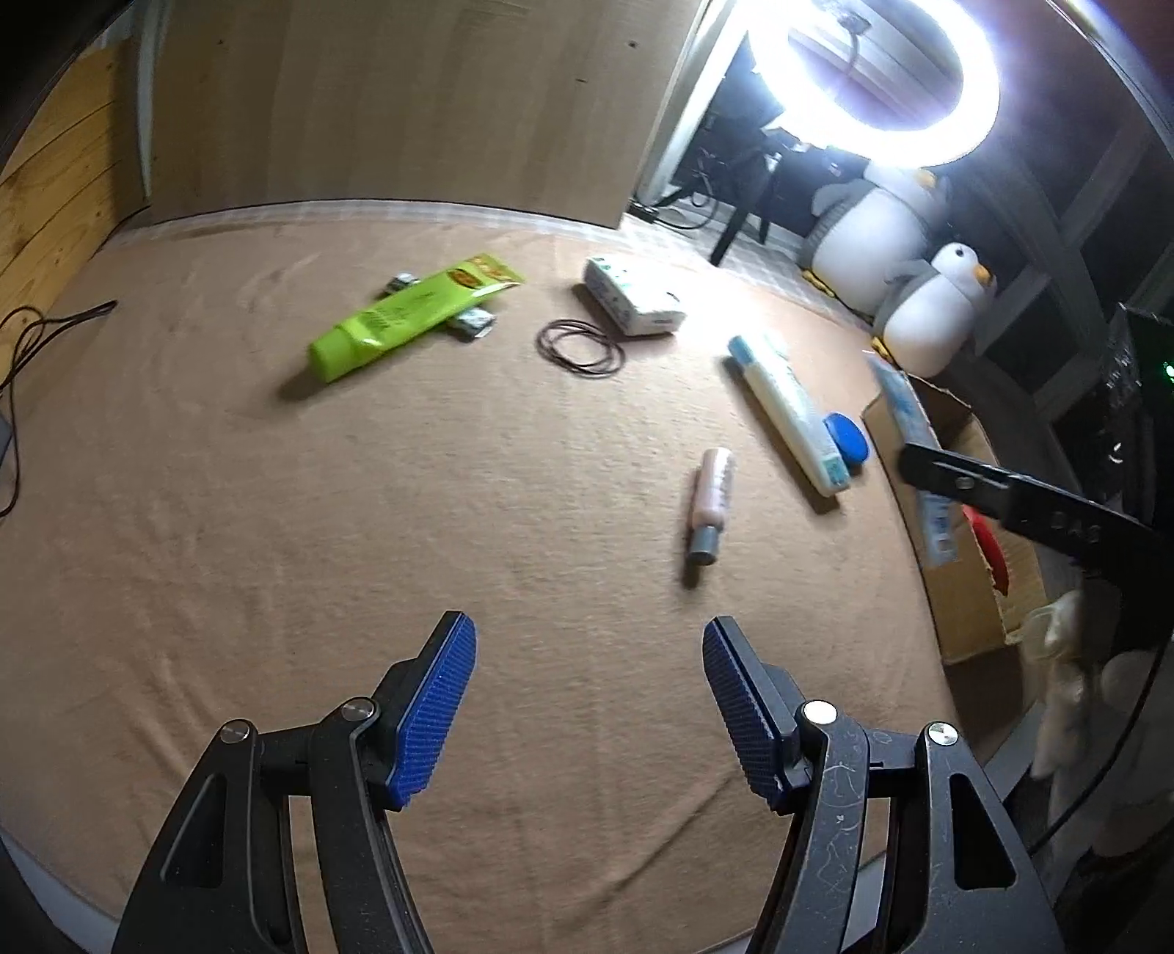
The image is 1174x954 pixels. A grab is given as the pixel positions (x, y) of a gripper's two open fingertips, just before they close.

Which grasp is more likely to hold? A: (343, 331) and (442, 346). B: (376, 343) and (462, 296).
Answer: A

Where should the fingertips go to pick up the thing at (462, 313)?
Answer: [[390, 293], [456, 347]]

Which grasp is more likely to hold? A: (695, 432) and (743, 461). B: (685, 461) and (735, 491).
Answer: B

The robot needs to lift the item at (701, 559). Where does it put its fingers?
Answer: [[674, 494], [733, 521]]

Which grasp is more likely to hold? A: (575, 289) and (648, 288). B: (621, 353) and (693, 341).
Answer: A

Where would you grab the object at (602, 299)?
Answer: [[613, 335], [688, 327]]

